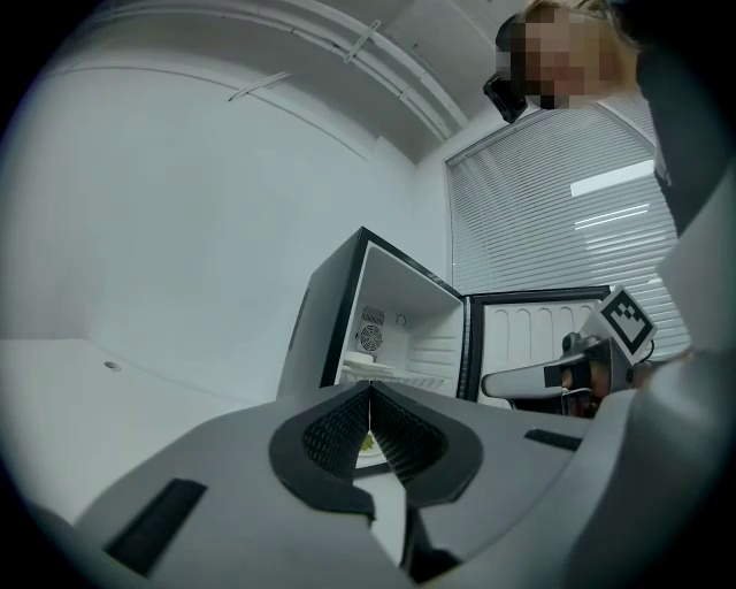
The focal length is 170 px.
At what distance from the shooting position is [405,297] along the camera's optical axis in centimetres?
50.4

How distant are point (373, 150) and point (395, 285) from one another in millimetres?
1187

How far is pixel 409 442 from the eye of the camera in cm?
6.7

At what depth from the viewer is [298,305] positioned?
0.59 metres

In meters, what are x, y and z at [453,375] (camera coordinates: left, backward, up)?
(-0.245, -0.442, -0.232)

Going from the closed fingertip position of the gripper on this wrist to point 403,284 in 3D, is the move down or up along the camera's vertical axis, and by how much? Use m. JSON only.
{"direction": "up", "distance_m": 0.080}

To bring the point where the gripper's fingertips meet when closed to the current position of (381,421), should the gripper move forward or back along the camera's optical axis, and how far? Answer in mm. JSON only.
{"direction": "back", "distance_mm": 20}

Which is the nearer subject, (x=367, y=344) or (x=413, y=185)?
(x=367, y=344)

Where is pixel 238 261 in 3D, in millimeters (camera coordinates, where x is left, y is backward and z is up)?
(435, -500, 112)

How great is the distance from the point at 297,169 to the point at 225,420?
0.94 m

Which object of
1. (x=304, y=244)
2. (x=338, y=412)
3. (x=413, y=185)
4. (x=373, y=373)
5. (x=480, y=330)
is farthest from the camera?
(x=413, y=185)

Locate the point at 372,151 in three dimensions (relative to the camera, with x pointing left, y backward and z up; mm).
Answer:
(-28, -1032, 1029)

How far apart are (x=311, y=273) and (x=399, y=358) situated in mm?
454

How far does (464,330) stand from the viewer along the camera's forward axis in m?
0.47

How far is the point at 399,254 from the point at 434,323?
30.8 cm

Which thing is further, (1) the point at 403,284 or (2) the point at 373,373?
(1) the point at 403,284

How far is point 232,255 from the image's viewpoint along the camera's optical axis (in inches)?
19.32

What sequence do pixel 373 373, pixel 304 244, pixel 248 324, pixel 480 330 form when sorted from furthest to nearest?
pixel 304 244 → pixel 248 324 → pixel 480 330 → pixel 373 373

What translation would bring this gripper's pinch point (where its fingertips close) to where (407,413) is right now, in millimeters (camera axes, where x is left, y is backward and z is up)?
(-10, 40, -1)

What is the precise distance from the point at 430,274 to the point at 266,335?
534 mm

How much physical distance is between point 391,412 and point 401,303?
47.4 cm

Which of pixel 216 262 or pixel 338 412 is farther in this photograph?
pixel 216 262

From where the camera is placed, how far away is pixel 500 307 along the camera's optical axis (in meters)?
0.42

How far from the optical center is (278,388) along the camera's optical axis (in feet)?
1.55

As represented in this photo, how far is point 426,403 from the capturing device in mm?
74

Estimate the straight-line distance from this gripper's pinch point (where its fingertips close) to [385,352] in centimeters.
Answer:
47.4

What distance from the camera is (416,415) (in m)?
0.07
